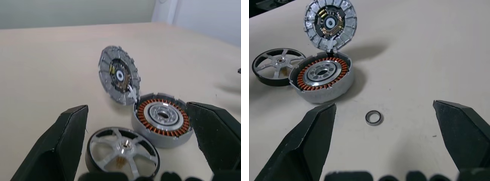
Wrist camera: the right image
**Question:** Judge whether the spot at pixel [408, 155] lies more than 0.2 m away from the camera. Yes or no?
**Answer:** No.

**Question:** Could you work out the distance between the spot at pixel [327, 143] and the spot at pixel [374, 97]? Round it.
**Answer:** Looks like 0.13 m.

**Question:** What is the distance between the camera and the spot at pixel [385, 82]? Round it.
**Answer:** It's about 0.22 m away.

**Question:** I'd like to know which is nearer the camera: the spot at pixel [386, 51] or the spot at pixel [374, 97].
**Answer:** The spot at pixel [374, 97], I think.

**Question:** How far is it from the spot at pixel [333, 24] over to the spot at pixel [386, 51]? Round it.
**Answer:** I'd say 0.11 m.

